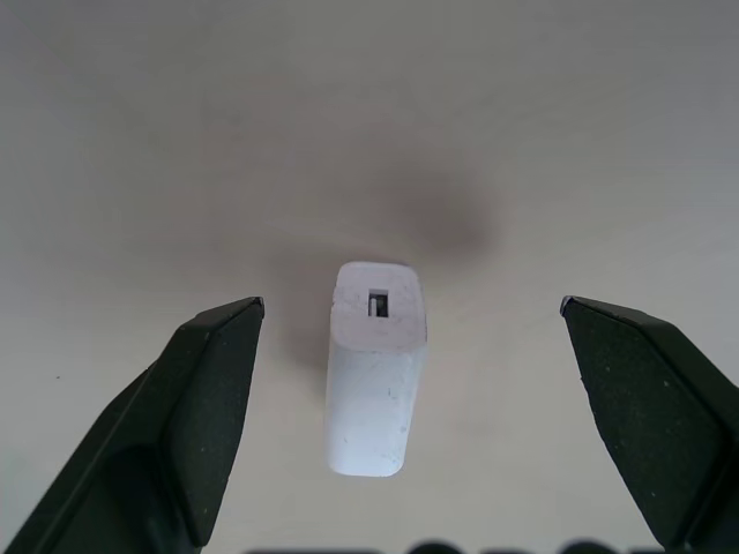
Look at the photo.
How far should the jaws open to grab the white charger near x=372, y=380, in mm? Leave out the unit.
19
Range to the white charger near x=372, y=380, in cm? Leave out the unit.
9.4
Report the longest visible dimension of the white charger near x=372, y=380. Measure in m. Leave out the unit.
0.050
